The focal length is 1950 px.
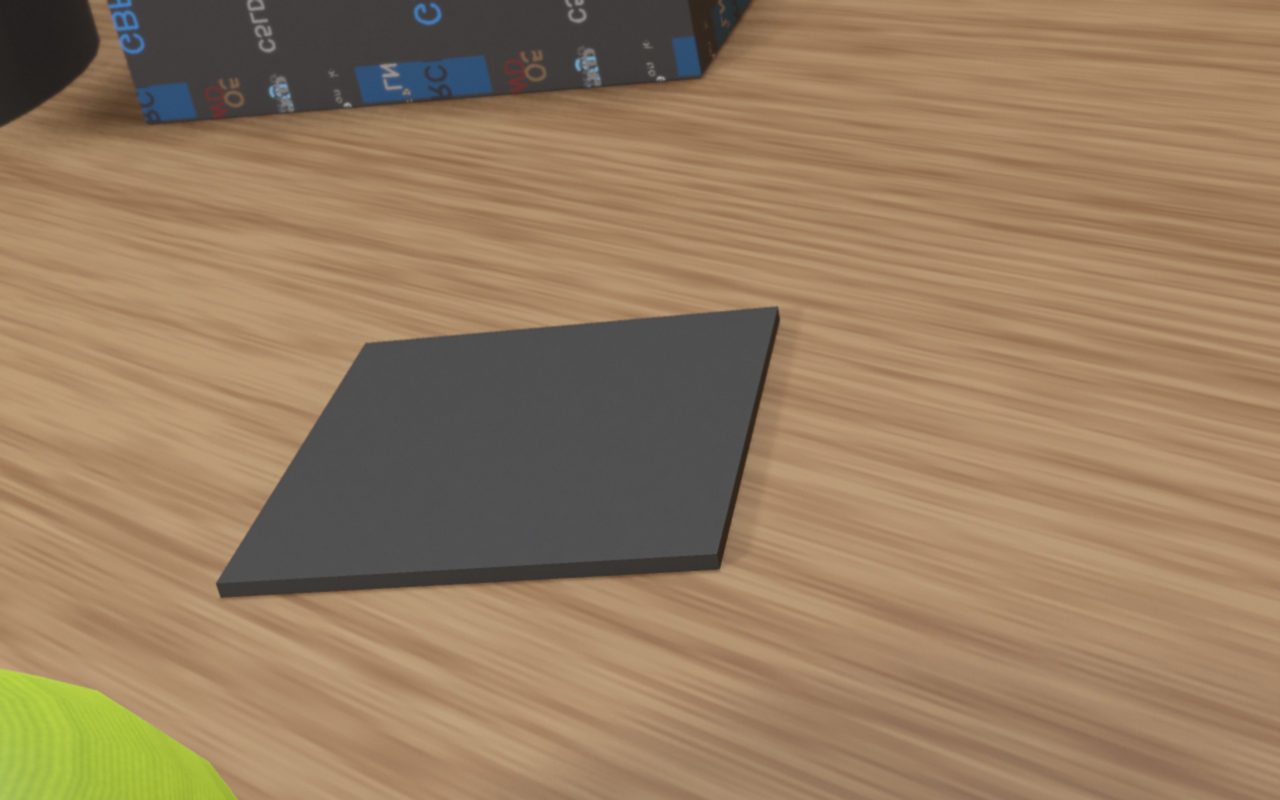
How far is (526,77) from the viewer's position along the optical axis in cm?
52.2

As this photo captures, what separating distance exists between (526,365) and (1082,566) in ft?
0.414

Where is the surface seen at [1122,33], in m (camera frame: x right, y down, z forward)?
(0.119, -0.090, 0.481)

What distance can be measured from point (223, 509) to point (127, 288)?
0.121 meters

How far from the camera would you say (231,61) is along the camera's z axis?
54.4 cm

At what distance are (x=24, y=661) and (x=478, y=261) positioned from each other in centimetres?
14.8

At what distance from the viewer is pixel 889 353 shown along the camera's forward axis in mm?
358

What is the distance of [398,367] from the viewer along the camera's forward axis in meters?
0.384

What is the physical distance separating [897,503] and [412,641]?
8.0 centimetres

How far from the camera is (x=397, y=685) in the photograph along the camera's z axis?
29.4 centimetres

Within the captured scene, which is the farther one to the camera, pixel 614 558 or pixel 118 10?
pixel 118 10

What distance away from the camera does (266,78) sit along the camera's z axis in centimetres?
54.4

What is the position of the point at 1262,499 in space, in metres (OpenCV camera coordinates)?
(0.094, 0.015, 0.295)

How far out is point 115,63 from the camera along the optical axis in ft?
2.060

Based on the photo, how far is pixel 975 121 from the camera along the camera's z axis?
449 millimetres

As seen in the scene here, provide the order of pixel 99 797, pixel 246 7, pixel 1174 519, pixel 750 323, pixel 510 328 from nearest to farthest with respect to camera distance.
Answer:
pixel 99 797
pixel 1174 519
pixel 750 323
pixel 510 328
pixel 246 7

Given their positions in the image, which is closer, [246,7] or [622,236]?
[622,236]
